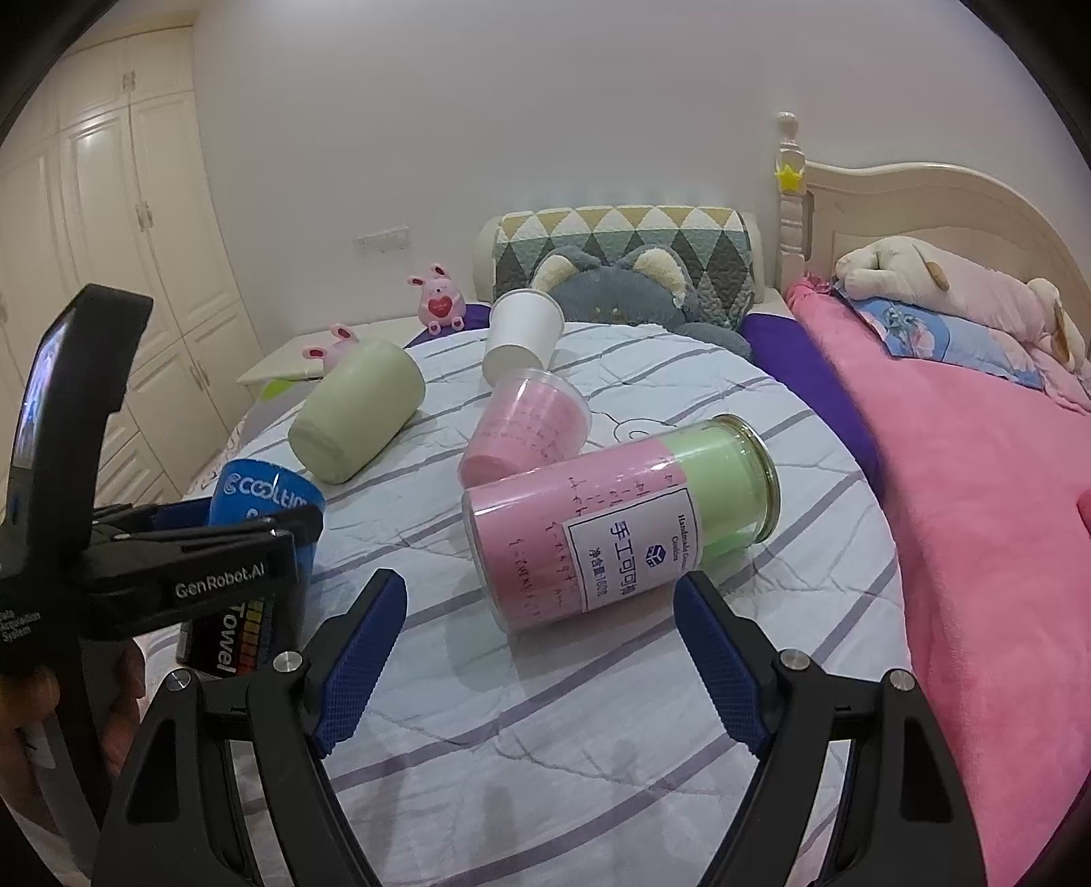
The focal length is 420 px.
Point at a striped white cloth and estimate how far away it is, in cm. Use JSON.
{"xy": [566, 752], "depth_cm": 13.5}
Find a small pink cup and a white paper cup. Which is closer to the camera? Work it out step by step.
Small pink cup: pixel (536, 420), depth ≈ 22.5 cm
White paper cup: pixel (524, 321), depth ≈ 34.4 cm
Comparison: 22.5 < 34.4
Closer: small pink cup
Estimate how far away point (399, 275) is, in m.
1.326
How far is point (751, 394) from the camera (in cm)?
30.6
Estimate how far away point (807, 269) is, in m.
0.898
